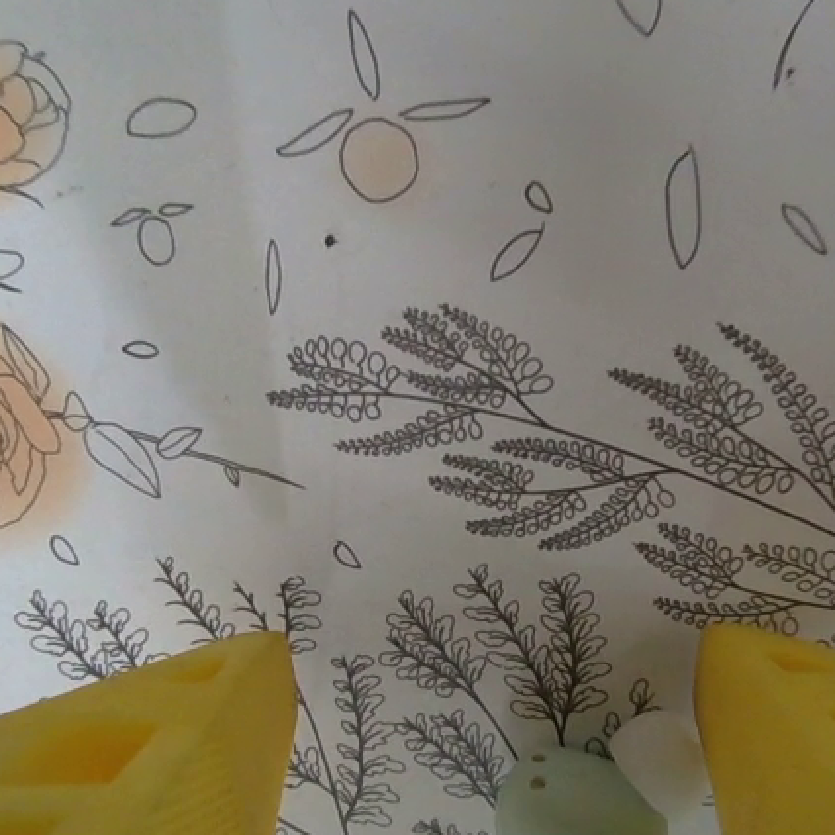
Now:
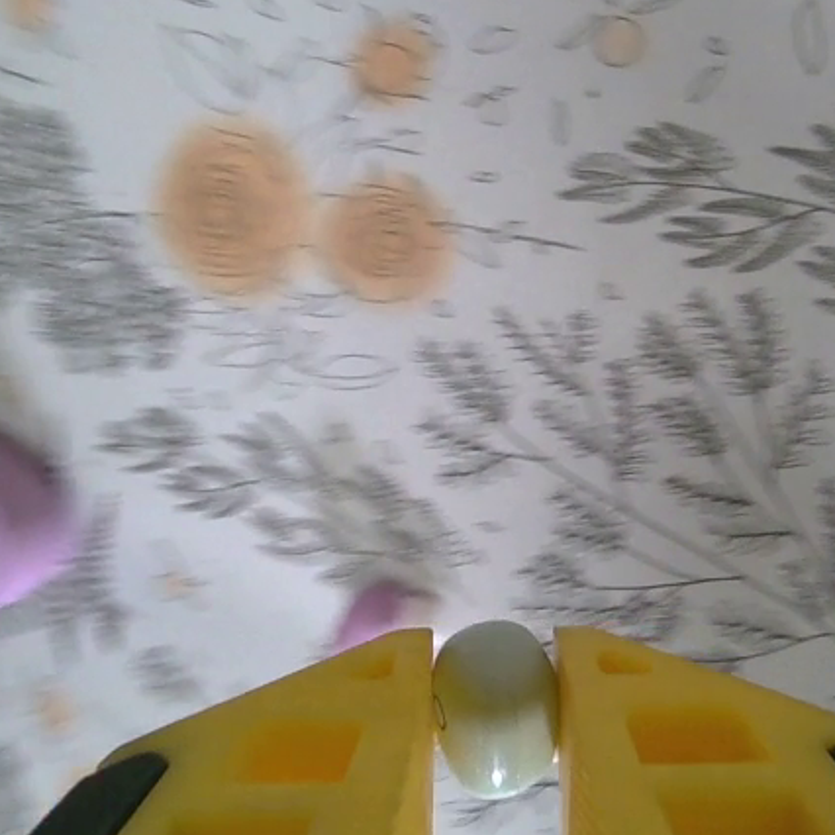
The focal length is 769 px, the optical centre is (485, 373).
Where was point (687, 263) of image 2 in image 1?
[471, 522]
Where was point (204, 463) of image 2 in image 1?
out of view
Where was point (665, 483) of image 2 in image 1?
[423, 828]
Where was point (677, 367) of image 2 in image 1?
[448, 671]
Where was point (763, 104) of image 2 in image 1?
[606, 293]
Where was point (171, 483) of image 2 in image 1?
out of view
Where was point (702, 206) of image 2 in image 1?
[501, 439]
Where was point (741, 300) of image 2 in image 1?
[552, 584]
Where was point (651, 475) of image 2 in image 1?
[403, 816]
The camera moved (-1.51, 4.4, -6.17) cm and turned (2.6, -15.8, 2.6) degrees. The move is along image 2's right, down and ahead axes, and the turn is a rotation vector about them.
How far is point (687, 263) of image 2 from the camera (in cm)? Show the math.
In image 1: (471, 522)
Lens distortion: small
Without the rotation = (471, 522) rotated by (-2.6, 15.8, -2.6) degrees = (697, 560)
Disparity in y = 560 - 263 = 297 px
Pixels from centre = 560 - 373 = 187 px
Depth = (focal length * move down - pixels from centre * move ahead) / disparity = (769 * 4.4 - 187 * (-6.17)) / 297 = (3383.6 - (-1153.79)) / 297 = 4537.39 / 297 = 15.3 cm
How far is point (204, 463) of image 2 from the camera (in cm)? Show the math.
In image 1: out of view, so can't triangulate
Depth by eye ≈ 19.9 cm
